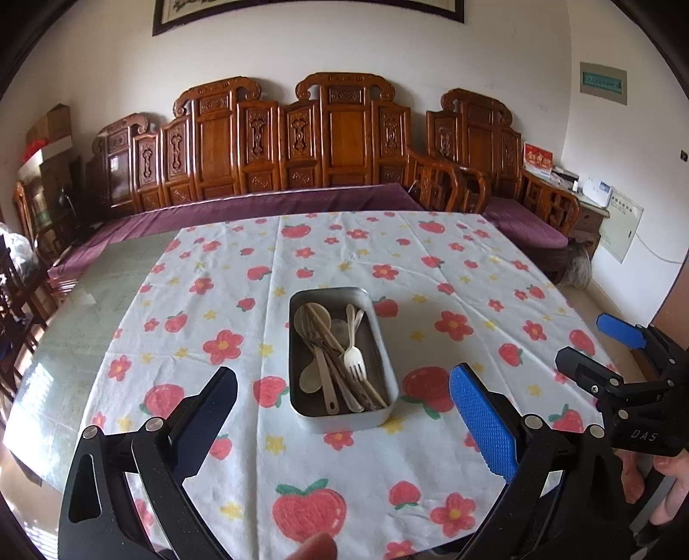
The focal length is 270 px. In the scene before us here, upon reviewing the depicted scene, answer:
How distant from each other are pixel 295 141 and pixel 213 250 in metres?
0.895

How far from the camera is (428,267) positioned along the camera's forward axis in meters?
0.560

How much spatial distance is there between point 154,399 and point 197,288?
0.846ft

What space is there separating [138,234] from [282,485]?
1263 mm

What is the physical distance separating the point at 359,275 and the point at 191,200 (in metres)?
1.229

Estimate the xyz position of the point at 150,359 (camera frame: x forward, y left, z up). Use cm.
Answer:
(35.0, 32.8, -11.1)

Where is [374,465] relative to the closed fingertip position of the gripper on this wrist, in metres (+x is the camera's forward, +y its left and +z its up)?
(0.127, -0.035, -0.162)

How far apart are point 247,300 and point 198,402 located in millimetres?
407

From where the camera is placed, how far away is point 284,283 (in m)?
0.508

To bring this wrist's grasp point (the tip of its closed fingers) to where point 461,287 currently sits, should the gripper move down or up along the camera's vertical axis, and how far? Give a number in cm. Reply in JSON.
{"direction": "up", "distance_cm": 4.7}

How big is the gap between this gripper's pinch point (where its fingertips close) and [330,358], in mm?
226

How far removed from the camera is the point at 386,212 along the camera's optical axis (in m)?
0.785

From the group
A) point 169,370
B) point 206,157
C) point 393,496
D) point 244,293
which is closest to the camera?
point 393,496

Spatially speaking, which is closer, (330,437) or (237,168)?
(330,437)

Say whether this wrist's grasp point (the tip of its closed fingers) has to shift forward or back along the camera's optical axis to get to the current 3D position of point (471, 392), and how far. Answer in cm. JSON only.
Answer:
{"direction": "back", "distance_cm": 3.9}

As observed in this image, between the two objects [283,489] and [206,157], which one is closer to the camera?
[283,489]

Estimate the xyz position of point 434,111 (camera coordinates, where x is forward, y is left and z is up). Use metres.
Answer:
(1.192, -0.516, 1.041)

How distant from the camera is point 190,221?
3.345 ft

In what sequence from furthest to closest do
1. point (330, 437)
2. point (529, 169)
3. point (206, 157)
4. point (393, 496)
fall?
point (529, 169) → point (206, 157) → point (330, 437) → point (393, 496)

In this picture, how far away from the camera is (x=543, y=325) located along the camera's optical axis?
423 mm

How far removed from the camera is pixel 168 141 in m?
1.067

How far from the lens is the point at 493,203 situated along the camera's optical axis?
4.038 feet

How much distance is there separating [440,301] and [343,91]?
1236 mm

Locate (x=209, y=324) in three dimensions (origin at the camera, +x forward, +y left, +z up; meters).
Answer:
(0.419, 0.235, -0.055)

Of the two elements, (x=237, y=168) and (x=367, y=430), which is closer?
(x=367, y=430)

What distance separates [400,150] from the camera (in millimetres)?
1264

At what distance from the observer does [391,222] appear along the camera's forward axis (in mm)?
732
